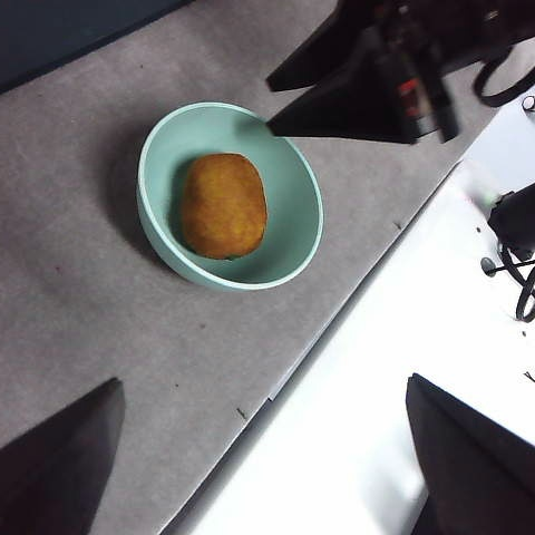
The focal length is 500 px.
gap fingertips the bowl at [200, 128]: 24.2 centimeters
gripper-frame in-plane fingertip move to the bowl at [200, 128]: 4.4 centimeters to the left, then 4.1 centimeters up
